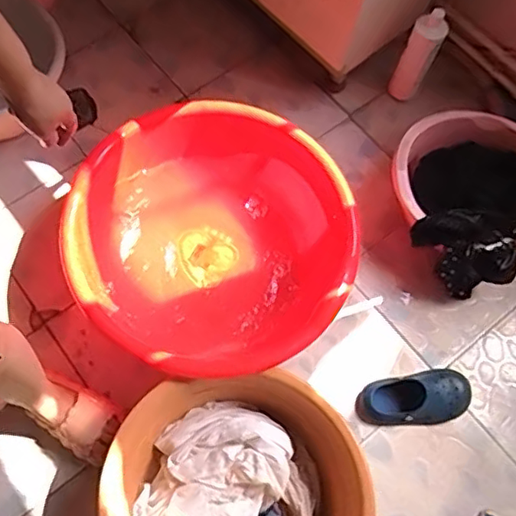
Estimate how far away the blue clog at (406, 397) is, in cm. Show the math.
Edges: (356, 413), (471, 389)
Real span ≈ 24.2 cm
Span in pixels = √((471 - 356)² + (413 - 389)²) = 117 px
Focal length ≈ 590 px
Depth = focal length × real span / span in pixels = 590 × 24.2 / 117 = 122.0 cm
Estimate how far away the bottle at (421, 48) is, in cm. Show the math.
Edges: (441, 7), (395, 99)
Real span ≈ 25.1 cm
Span in pixels = √((441 - 395)² + (99 - 7)²) = 103 px
Depth = focal length × real span / span in pixels = 590 × 25.1 / 103 = 143.8 cm
